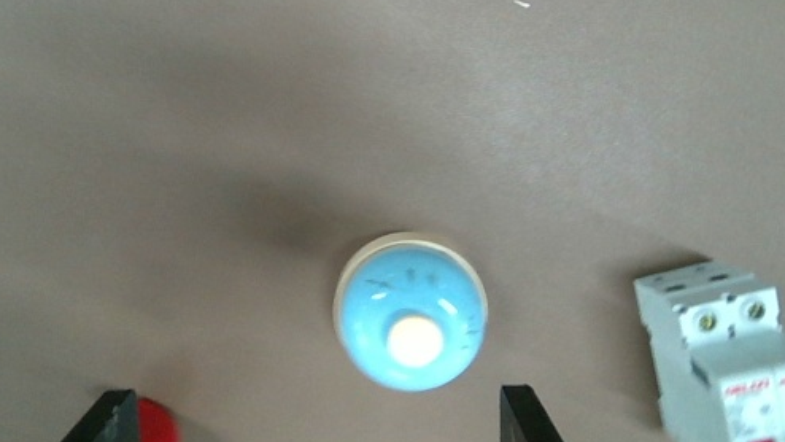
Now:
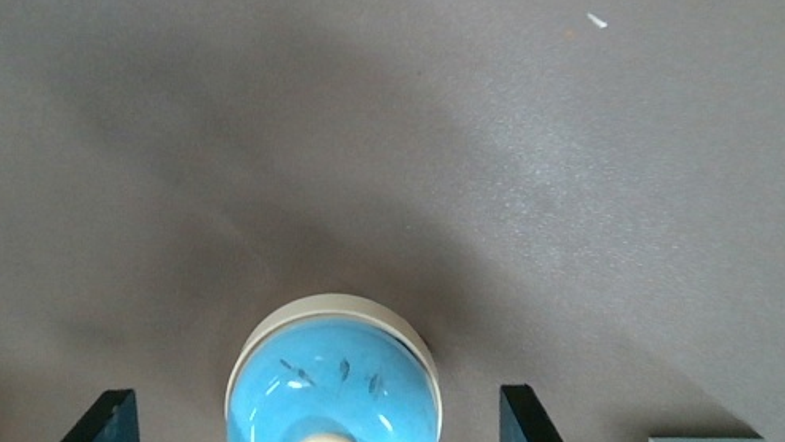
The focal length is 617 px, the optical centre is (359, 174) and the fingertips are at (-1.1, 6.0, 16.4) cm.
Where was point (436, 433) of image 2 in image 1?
[482, 305]
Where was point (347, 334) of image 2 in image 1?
[406, 254]
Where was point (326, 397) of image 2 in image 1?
[403, 294]
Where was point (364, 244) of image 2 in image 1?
[402, 193]
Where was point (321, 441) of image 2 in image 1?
[407, 320]
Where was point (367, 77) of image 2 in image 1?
[374, 80]
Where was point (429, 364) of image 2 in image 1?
[468, 262]
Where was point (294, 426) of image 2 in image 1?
[387, 319]
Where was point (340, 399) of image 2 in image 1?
[413, 293]
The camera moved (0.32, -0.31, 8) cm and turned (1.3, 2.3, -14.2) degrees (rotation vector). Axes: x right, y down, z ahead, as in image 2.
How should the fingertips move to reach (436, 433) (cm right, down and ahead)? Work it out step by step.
Same point in image 1: (482, 305)
Lens distortion: small
Without the rotation = (482, 305) rotated by (-1.3, -2.3, 14.2) degrees = (420, 342)
Disparity in y = 342 − 433 = -91 px
Pixels from centre = 342 − 174 = 168 px
Depth = (focal length × move down − pixels from centre × move ahead) / disparity = (617 × (-0.31) − 168 × 8) / (-91) = (-191.27 − 1344) / (-91) = -1535.27 / (-91) = 16.9 cm
Right of the camera = (x − centre x) × depth / focal length = (436 − 359) × 16.9 / 617 = 2.1 cm
Down from the camera = (y − centre y) × depth / focal length = (433 − 174) × 16.9 / 617 = 7.1 cm
From the fingertips = (right, down, depth) − fingertips = (2.1, 7.1, 16.9) − (-1.1, 6.0, 16.4) = (3.2, 1.1, 0.5) cm
Between the fingers? maybe
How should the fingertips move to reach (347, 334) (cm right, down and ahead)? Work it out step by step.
Same point in image 1: (406, 254)
Lens distortion: small
Without the rotation = (406, 254) rotated by (-1.3, -2.3, 14.2) degrees = (359, 274)
Disparity in y = 274 − 334 = -60 px
Pixels from centre = 274 − 174 = 100 px
Depth = (focal length × move down − pixels from centre × move ahead) / disparity = (617 × (-0.31) − 100 × 8) / (-60) = (-191.27 − 800) / (-60) = -991.27 / (-60) = 16.5 cm
Right of the camera = (x − centre x) × depth / focal length = (347 − 359) × 16.5 / 617 = -0.3 cm
Down from the camera = (y − centre y) × depth / focal length = (334 − 174) × 16.5 / 617 = 4.3 cm
From the fingertips = (right, down, depth) − fingertips = (-0.3, 4.3, 16.5) − (-1.1, 6.0, 16.4) = (0.8, -1.7, 0.1) cm
Between the fingers? maybe
